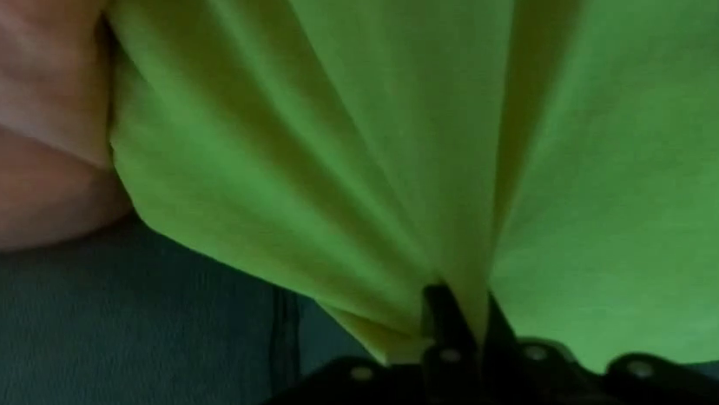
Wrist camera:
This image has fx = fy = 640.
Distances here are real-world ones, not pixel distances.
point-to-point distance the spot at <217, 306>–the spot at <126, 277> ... 2.1 in.
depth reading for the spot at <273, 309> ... 15.1 in.
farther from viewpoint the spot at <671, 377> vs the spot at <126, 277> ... The spot at <126, 277>.
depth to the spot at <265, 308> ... 14.9 in.
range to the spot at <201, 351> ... 13.4 in.
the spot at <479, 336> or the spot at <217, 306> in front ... The spot at <479, 336>.
